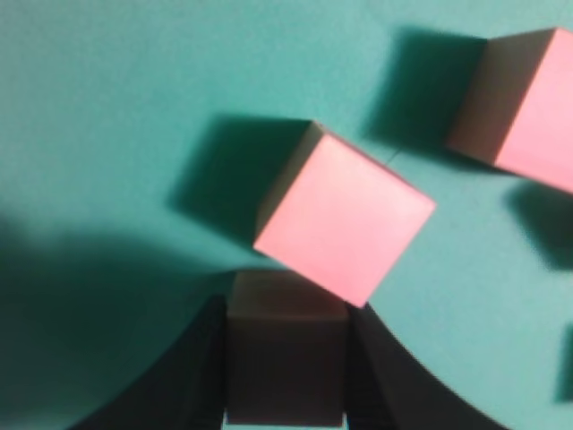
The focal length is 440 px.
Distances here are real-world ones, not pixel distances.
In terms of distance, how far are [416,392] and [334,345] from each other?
31mm

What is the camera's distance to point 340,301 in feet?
0.366

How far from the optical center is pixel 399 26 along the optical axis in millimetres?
116

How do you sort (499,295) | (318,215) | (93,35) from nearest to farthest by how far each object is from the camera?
1. (318,215)
2. (93,35)
3. (499,295)

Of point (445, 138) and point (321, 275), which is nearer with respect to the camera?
point (321, 275)

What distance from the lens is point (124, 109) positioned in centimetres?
12.0

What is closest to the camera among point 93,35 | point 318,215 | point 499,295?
point 318,215

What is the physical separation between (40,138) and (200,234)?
0.051 metres

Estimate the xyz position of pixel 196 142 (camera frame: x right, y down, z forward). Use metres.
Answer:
(-0.026, -0.016, 0.122)

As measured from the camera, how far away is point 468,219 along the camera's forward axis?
0.429 feet

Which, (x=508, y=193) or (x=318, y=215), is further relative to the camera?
(x=508, y=193)

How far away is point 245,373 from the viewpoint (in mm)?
106

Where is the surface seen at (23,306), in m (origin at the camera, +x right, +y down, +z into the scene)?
(-0.079, 0.032, 0.133)

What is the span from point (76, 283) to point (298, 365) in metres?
0.072

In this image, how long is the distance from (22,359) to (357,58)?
13.5 cm

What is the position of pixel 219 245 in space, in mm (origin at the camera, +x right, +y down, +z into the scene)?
(-20, 14, 130)

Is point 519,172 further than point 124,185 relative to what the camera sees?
No

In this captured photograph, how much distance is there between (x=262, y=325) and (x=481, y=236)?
0.238ft

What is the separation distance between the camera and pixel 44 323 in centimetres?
13.4

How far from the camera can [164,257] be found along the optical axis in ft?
0.427

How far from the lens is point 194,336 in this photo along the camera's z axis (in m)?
0.094

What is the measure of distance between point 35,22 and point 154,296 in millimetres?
82

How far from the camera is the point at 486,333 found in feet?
0.464
